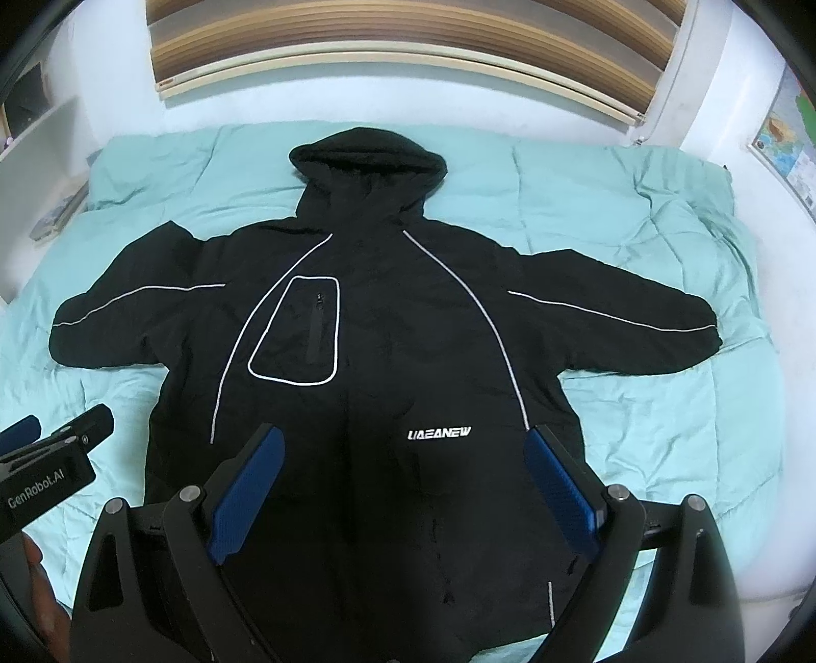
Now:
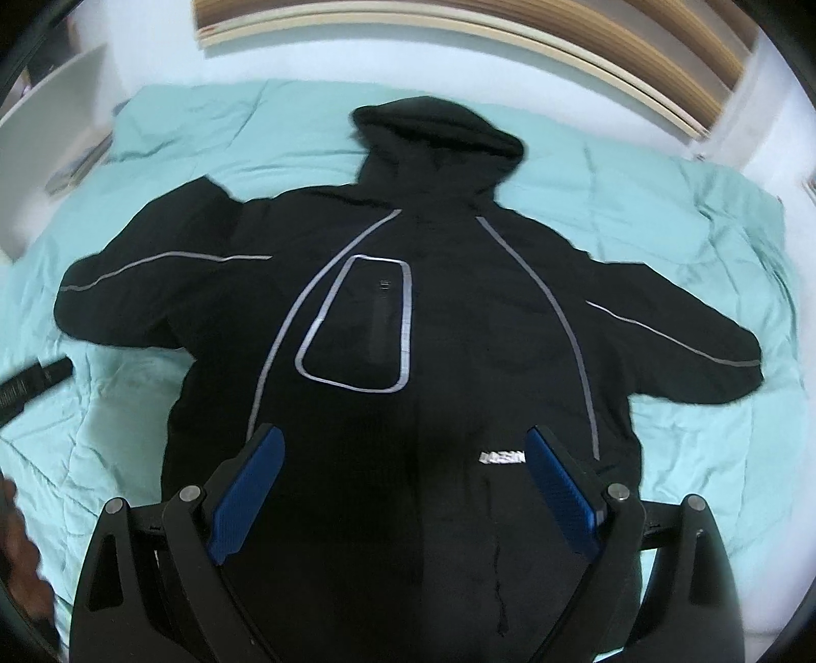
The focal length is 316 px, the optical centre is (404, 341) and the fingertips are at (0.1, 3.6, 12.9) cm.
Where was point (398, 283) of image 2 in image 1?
[331, 296]
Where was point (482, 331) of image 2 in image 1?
[404, 328]
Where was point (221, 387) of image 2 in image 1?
[190, 392]
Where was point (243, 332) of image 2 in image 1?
[206, 347]
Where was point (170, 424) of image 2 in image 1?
[151, 428]
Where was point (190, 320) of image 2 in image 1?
[164, 340]
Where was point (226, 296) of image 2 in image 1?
[191, 319]
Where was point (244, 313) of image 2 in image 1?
[206, 331]
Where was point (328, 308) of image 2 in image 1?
[272, 322]
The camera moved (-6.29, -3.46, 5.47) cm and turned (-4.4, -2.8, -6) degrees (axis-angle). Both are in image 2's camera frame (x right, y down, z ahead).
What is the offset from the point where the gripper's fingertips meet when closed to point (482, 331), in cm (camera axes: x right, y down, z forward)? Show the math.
In image 1: (404, 328)
Lens distortion: small
With the camera's turn undone = (404, 328) rotated by (4.4, 2.8, 6) degrees = (422, 304)
Parallax in x = 422 − 482 = -60 px
Pixels from centre = 422 − 404 = 18 px
Depth = (focal length × move right − pixels from centre × move ahead) / parallax = (316 × (-6.29) − 18 × 5.47) / (-60) = (-1987.64 − 98.46) / (-60) = -2086.1 / (-60) = 34.8 cm
Right of the camera ≈ 8.8 cm
Down from the camera ≈ -1.2 cm
From the fingertips = (right, down, depth) − fingertips = (8.8, -1.2, 34.8) − (0.1, 3.6, 12.9) = (8.7, -4.8, 21.9) cm
If I closed now, would that point be between the fingertips? no
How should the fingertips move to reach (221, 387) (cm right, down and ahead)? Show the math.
In image 1: (190, 392)
Lens distortion: significant, but it mostly cancels in the depth
With the camera's turn undone = (190, 392) rotated by (4.4, 2.8, 6) degrees = (210, 345)
Parallax in y = 345 − 387 = -42 px
Pixels from centre = 345 − 341 = 4 px
Depth = (focal length × move down − pixels from centre × move ahead) / parallax = (316 × (-3.46) − 4 × 5.47) / (-42) = (-1093.36 − 21.88) / (-42) = -1115.24 / (-42) = 26.6 cm
Right of the camera ≈ -17.7 cm
Down from the camera ≈ 4.4 cm
From the fingertips = (right, down, depth) − fingertips = (-17.7, 4.4, 26.6) − (0.1, 3.6, 12.9) = (-17.8, 0.8, 13.7) cm
If I closed now, would that point be between the fingertips? no
